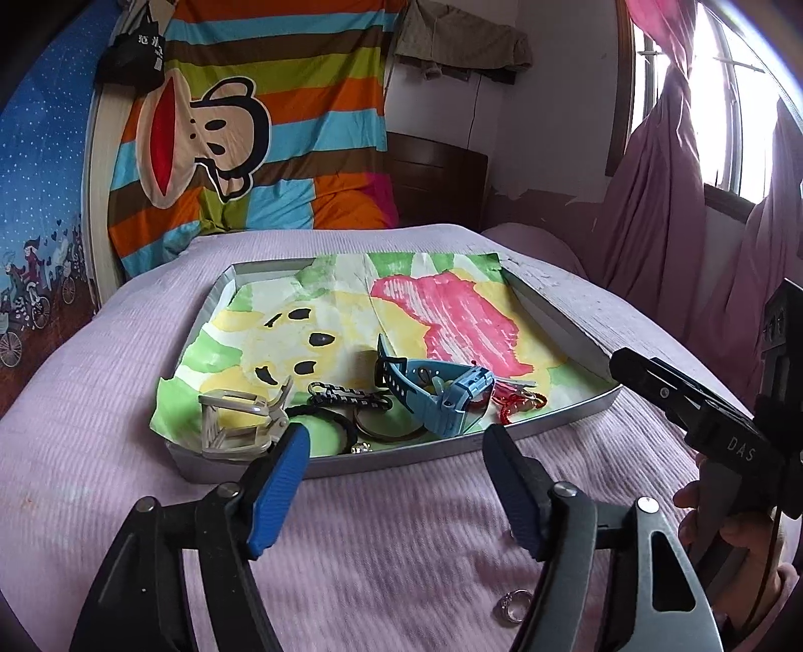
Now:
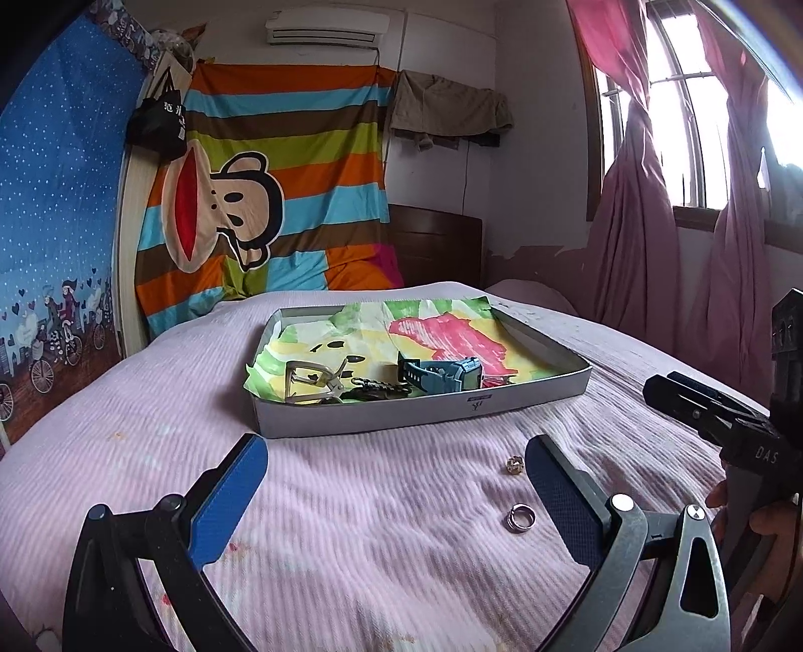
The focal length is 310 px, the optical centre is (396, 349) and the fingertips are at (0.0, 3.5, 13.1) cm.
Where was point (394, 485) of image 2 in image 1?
[361, 556]
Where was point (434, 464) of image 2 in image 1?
[415, 529]
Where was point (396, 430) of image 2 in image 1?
[367, 475]
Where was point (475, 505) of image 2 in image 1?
[463, 589]
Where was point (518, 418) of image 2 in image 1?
[532, 449]
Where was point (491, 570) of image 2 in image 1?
out of view
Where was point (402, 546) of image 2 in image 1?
[364, 650]
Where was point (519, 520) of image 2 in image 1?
[516, 609]
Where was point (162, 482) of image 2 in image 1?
[79, 570]
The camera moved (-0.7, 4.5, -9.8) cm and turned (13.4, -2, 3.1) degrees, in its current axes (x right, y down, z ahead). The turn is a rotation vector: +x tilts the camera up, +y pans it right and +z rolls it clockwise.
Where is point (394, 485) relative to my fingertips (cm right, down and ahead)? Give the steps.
Match in image 1: (361, 556)
Lens distortion: too large to triangulate
Depth by eye ≈ 20.6 cm
Right of the camera ≈ -0.1 cm
Down from the camera ≈ 9.7 cm
From the fingertips = (right, down, depth) - fingertips = (-0.1, 9.7, 20.6) - (0.0, 3.5, 13.1) = (-0.1, 6.2, 7.5) cm
Would the fingertips close on that exact spot? no
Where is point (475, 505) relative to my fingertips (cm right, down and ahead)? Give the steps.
Match in image 1: (463, 589)
Lens distortion: too large to triangulate
Depth by eye ≈ 18.9 cm
Right of the camera ≈ 5.4 cm
Down from the camera ≈ 10.7 cm
From the fingertips = (right, down, depth) - fingertips = (5.4, 10.7, 18.9) - (0.0, 3.5, 13.1) = (5.4, 7.2, 5.8) cm
Would the fingertips close on that exact spot? no
